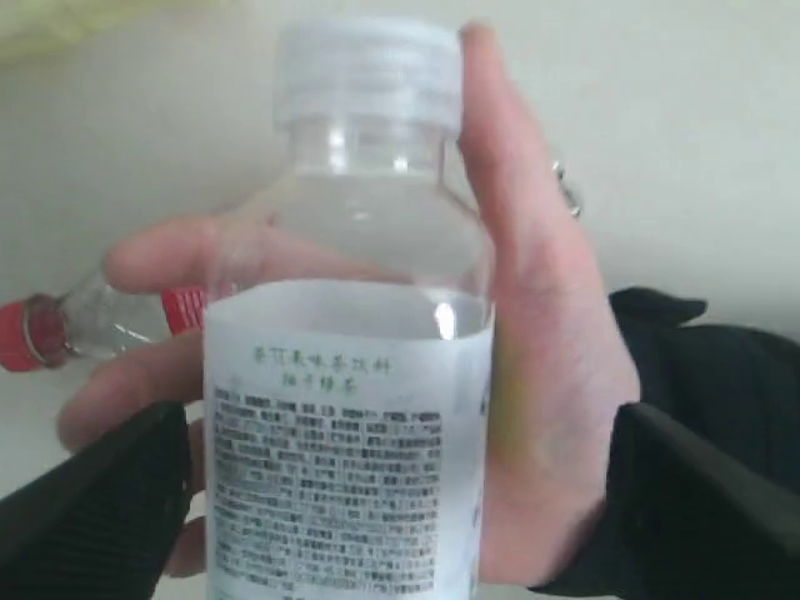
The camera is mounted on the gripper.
Prompt: Please tell me how far I should go up or down in the gripper's frame to center on the palm located at column 551, row 364. Roughly is fine.
Response: The up/down move of the end effector in its own frame that lines it up with the palm located at column 551, row 364 is 6 mm up.

Prompt: need to line the fingers up with the palm located at column 551, row 364, which way, left or right?
Response: Relative to the end effector, the palm located at column 551, row 364 falls on the right.

